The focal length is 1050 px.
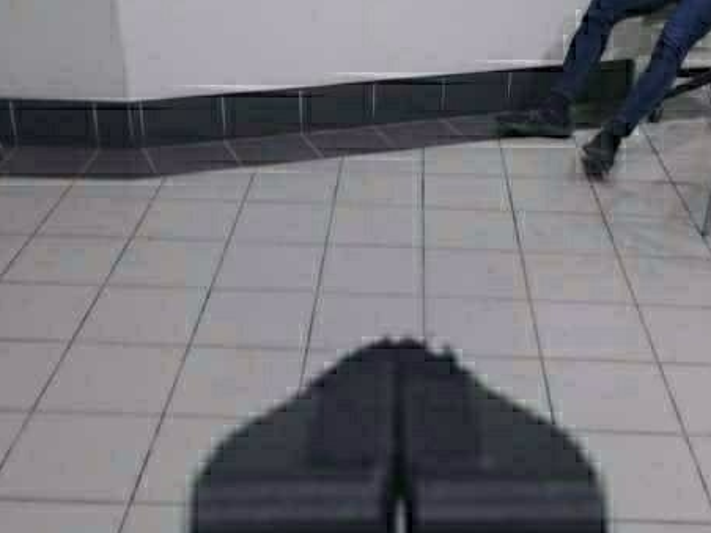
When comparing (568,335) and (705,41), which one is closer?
(568,335)

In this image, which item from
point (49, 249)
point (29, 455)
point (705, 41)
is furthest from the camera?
point (705, 41)

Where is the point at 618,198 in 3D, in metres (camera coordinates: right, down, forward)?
(0.777, -0.201, 3.070)

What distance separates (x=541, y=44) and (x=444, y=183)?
727 mm

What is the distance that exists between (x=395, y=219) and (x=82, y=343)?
3.160 ft

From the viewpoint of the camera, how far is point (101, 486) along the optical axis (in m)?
1.96

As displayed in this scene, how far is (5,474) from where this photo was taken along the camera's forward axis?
2.00 m

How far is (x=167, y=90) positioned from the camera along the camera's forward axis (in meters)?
3.29

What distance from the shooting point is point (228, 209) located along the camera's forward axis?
2993mm

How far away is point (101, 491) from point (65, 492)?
0.07 metres

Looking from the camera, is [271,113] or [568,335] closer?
[568,335]

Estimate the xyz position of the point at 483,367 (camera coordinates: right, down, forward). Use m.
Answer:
(0.282, 0.222, 2.292)

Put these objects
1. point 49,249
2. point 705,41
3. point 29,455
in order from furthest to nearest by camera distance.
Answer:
point 705,41, point 49,249, point 29,455

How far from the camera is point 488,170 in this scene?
10.651 ft

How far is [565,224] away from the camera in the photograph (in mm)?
2921

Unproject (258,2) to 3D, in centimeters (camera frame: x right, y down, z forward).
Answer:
(-29.0, -79.8, 323.8)

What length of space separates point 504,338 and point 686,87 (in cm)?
168.0

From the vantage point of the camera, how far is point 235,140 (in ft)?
11.15

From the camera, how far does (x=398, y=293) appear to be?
2.58 m

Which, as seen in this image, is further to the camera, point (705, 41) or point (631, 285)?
point (705, 41)

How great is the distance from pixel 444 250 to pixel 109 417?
1.03 metres

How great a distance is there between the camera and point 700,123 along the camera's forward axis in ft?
11.92

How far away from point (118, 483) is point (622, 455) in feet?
3.19
